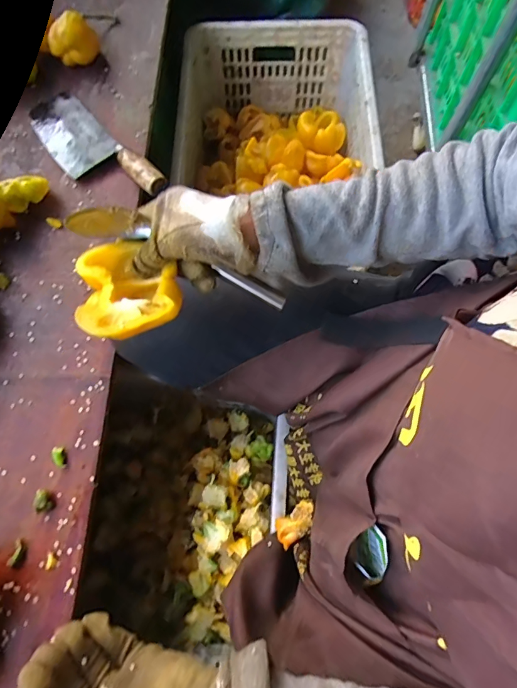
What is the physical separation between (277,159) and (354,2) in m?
0.849

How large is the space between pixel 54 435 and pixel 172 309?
0.244 m

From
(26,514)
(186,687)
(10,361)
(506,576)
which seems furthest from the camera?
(10,361)

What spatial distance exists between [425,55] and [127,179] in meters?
0.781

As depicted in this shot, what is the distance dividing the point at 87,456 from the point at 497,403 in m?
0.420

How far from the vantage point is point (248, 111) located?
0.965 metres

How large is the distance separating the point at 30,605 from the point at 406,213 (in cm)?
51.4

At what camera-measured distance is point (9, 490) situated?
17.61 inches

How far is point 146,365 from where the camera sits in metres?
0.487

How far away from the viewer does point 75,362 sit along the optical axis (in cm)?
49.9

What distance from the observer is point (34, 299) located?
0.528m

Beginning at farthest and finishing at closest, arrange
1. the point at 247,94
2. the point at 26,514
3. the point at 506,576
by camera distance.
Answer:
1. the point at 247,94
2. the point at 26,514
3. the point at 506,576

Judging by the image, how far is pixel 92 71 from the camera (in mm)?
669

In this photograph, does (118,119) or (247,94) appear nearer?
(118,119)

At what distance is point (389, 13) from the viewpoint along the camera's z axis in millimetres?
1324

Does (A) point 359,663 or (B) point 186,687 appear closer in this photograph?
(B) point 186,687

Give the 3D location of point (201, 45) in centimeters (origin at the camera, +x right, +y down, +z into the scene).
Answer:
(-11.7, -61.9, 84.1)

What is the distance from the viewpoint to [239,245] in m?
0.331

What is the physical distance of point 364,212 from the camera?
0.327m

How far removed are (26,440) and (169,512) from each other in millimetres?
240

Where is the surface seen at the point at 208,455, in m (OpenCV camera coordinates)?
(-0.075, 0.169, 0.615)

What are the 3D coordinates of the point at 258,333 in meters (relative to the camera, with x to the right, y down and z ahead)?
(0.000, -0.011, 0.423)
